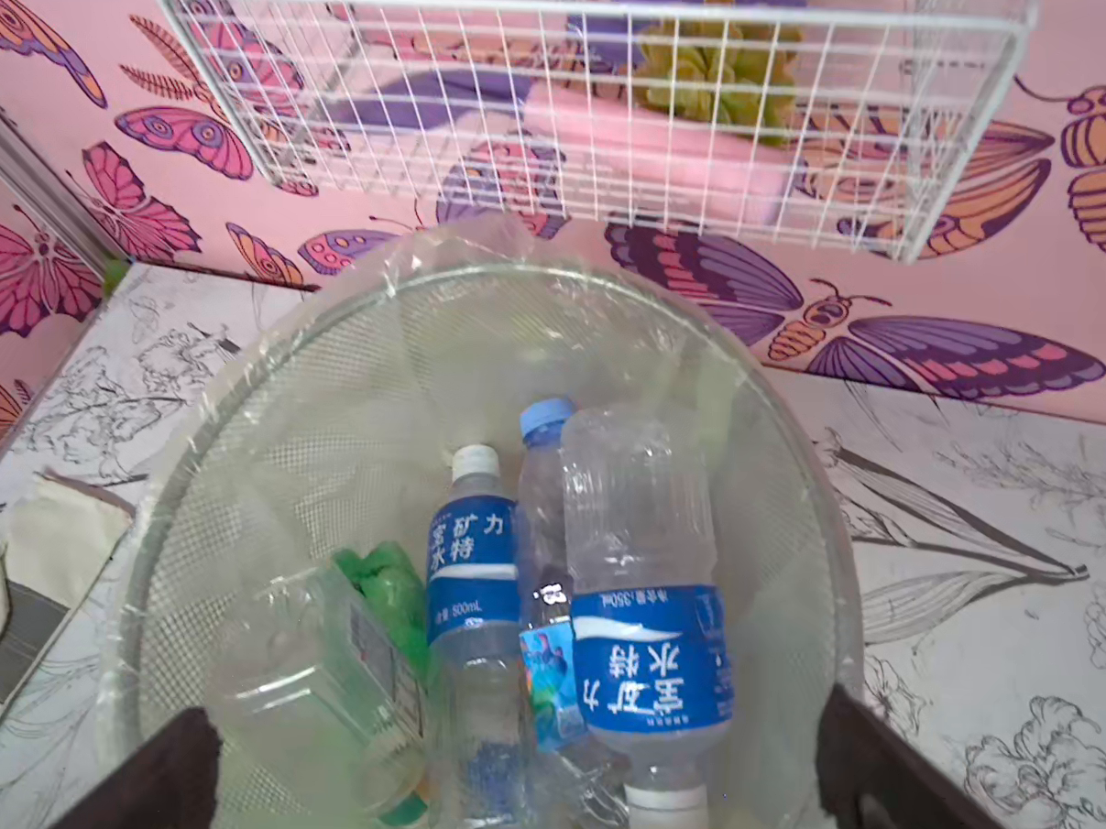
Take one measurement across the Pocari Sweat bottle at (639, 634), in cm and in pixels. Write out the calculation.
True size ≈ 5.8 cm
Edges: (576, 642), (724, 624)
Size in the image = √((724 - 576)² + (642 - 624)²) = 149 px
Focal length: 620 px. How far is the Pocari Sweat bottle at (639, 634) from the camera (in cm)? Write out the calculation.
Distance = focal length × true size / size in the image = 620 × 5.8 / 149 = 24.1 cm
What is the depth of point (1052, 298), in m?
0.42
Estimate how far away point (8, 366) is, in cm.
70.2
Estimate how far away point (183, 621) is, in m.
0.25
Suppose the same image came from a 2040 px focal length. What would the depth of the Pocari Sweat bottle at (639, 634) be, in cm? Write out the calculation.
Distance = focal length × true size / size in the image = 2040 × 5.8 / 149 = 79.4 cm
